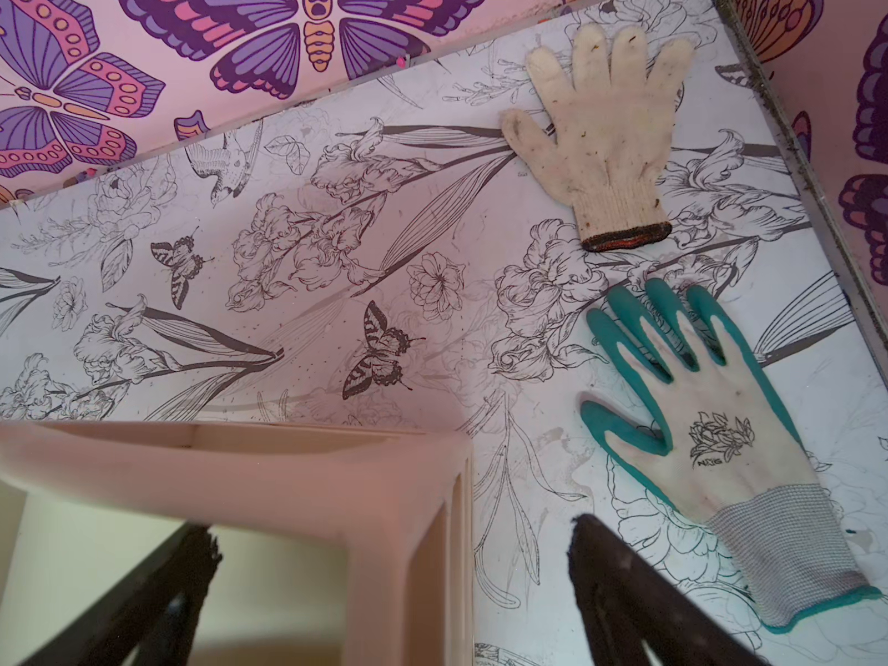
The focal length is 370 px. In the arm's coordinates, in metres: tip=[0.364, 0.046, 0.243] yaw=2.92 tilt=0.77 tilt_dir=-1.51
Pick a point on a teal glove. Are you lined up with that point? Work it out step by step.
Teal glove: pixel (726, 463)
Spot straight below the gripper: (465, 470)
Error right in the picture ~ 0.181 m
Error up in the picture ~ 0.010 m
Picture right, in the arm's axes = (cos(yaw), sin(yaw)) = (cos(2.92), sin(2.92)) = (-0.976, 0.220)
Picture up, in the arm's axes = (-sin(yaw), cos(yaw)) = (-0.220, -0.976)
Move = error right * picture right + error up * picture up = 0.181 * (-0.976, 0.220) + 0.010 * (-0.220, -0.976) = (-0.179, 0.030) m
New position = tip + move = (0.364, 0.046) + (-0.179, 0.030) = (0.185, 0.076) m
Distance to move = sqrt((-0.179)**2 + 0.030**2) = 0.181 m
Lined up (within 0.02 m)? 0.181 >= 0.02, so no
